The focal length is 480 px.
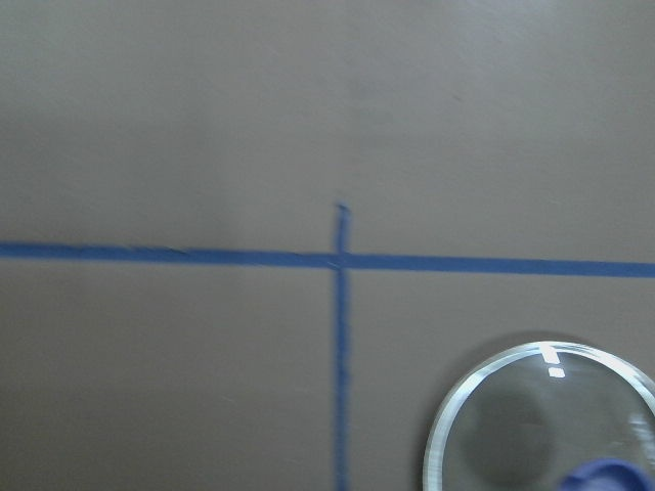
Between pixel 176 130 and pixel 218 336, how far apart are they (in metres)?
0.143

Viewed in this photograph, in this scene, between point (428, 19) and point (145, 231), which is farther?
point (428, 19)

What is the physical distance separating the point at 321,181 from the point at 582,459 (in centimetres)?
26.8

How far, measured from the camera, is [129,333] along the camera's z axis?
0.318m

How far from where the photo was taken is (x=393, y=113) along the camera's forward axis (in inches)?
13.13

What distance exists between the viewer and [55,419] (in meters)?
0.312

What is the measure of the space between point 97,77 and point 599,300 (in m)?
0.381

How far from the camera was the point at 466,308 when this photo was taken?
0.328 metres

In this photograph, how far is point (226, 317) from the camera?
1.049ft

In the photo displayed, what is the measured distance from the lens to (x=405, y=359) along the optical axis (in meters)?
0.324

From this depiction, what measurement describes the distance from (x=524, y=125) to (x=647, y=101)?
96mm

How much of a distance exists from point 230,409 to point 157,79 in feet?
0.757

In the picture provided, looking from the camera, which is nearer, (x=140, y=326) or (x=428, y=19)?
(x=140, y=326)

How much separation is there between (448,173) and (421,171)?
0.064ft

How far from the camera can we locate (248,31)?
33.9 cm

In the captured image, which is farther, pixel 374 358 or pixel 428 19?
pixel 428 19

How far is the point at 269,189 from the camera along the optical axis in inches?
12.84

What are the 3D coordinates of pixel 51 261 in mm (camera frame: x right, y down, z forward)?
(-186, 9, 319)

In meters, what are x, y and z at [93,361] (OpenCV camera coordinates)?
(-0.154, 0.075, 0.313)

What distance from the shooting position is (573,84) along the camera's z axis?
344 mm

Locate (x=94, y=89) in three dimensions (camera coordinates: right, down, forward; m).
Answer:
(-0.160, -0.109, 0.326)
